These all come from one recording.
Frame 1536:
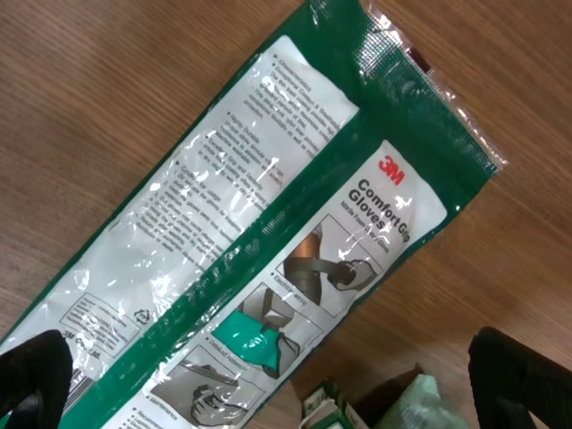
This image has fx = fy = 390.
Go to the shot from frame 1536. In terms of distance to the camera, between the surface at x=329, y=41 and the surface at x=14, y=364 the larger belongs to the surface at x=329, y=41.
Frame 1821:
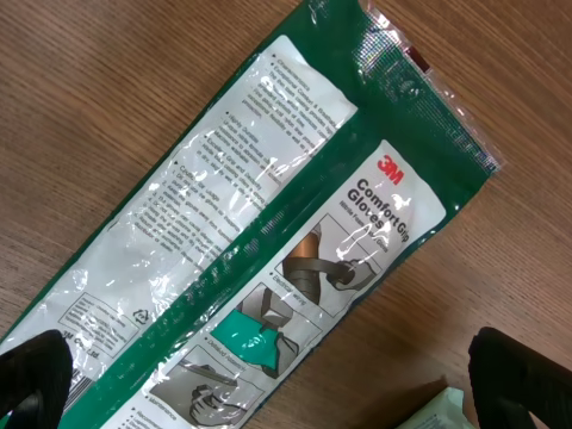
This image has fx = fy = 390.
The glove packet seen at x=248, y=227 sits 19.1cm from the camera.
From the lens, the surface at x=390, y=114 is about 20.1cm away.
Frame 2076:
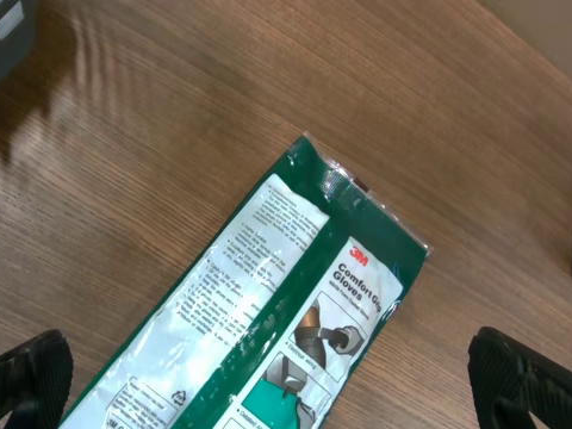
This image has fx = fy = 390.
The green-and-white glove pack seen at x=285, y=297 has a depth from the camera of 25.2cm.
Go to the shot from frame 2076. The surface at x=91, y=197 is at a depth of 24.1cm.
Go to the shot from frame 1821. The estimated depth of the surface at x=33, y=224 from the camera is 18.9cm.
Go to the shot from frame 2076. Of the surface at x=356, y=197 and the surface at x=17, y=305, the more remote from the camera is the surface at x=356, y=197.
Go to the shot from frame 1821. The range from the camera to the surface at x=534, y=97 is 22.3cm.
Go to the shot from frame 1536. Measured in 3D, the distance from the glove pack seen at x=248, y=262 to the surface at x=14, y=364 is 12.7cm.
